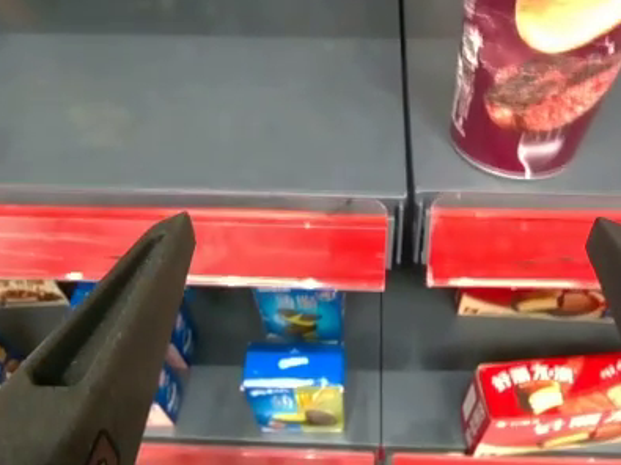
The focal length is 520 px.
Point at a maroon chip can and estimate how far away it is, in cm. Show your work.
Pixel: (549, 60)
Endpoints: (457, 58), (618, 75)
Apparent size = sqrt((618 - 457)**2 + (75 - 58)**2) = 162 px
Actual size ~ 6.7 cm
Distance = focal length * actual size / apparent size = 520 * 6.7 / 162 = 21.5 cm
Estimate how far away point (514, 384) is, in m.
0.50
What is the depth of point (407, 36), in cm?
33.0
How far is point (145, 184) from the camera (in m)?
0.26
